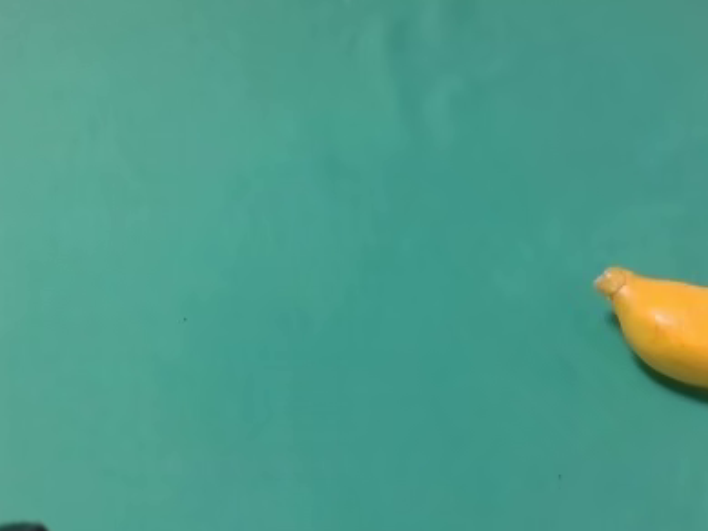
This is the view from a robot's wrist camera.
Query: What is the Euclidean distance between the surface at column 279, row 280 and the surface at column 28, row 260 in centimetres? Format: JSON
Result: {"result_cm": 9}
Query: So how far away from us is the surface at column 472, row 235 in this picture in centimetres? Format: JSON
Result: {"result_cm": 43}
Query: What distance separates the surface at column 286, row 499 from the camera in centimetres? Format: JSON
Result: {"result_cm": 37}
